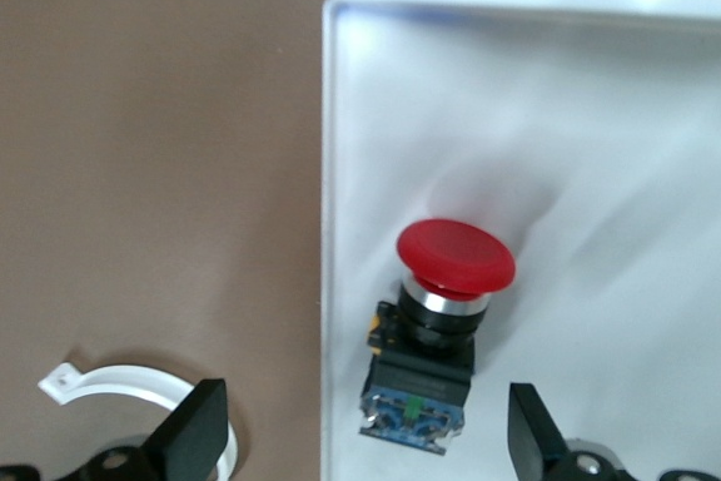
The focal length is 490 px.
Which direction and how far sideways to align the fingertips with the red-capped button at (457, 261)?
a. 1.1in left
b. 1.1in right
b.
